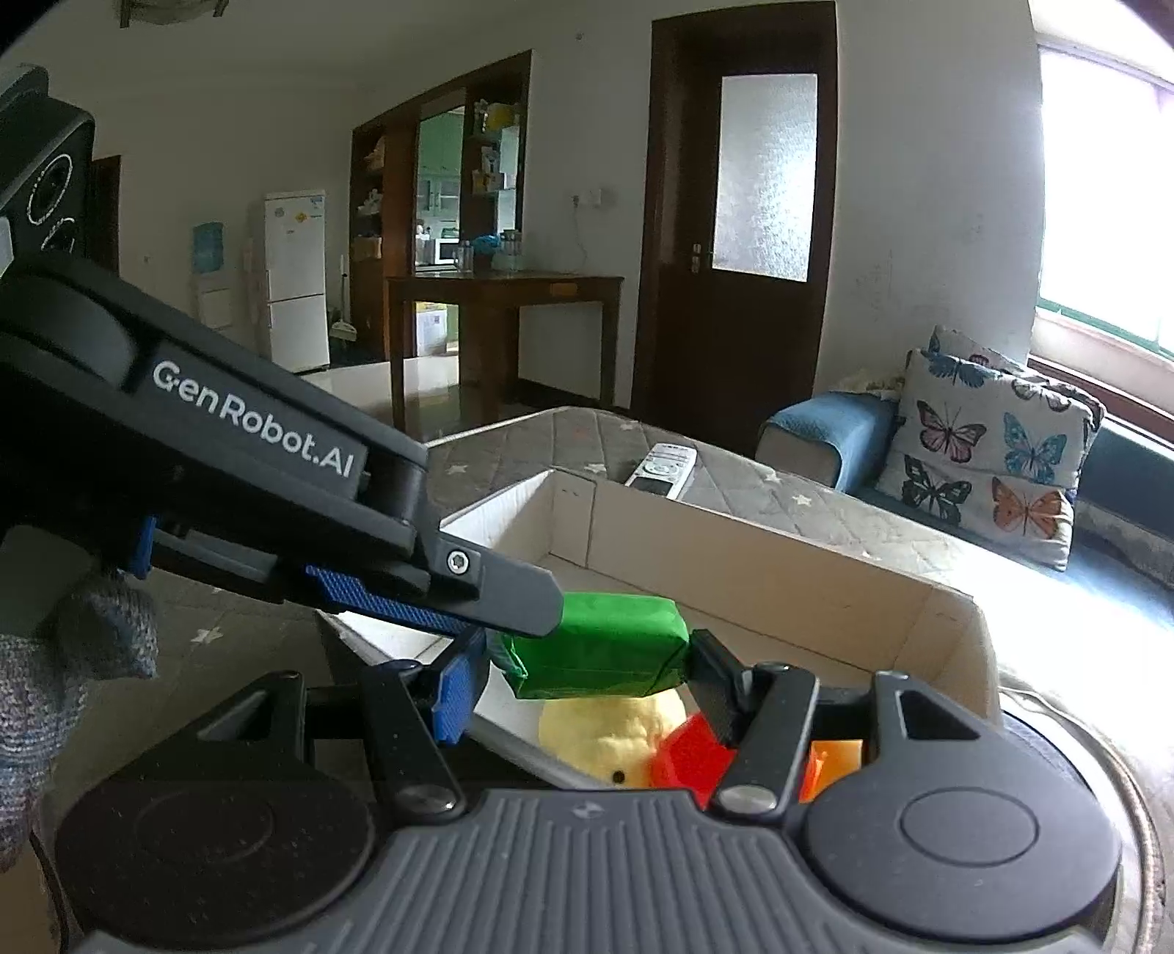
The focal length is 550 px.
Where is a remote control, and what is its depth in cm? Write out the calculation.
Pixel: (666, 468)
Endpoints: (642, 461), (689, 476)
Apparent size = √((689 − 642)² + (476 − 461)²) = 49 px
Physical size ≈ 4.7 cm
Depth = focal length × physical size / apparent size = 550 × 4.7 / 49 = 52.8 cm
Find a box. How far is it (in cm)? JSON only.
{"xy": [780, 597], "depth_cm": 30.3}
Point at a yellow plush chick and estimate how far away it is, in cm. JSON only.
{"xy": [609, 737], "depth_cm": 18.9}
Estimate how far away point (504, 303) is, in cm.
206.3
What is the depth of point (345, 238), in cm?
385.3
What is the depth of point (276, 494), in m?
0.068
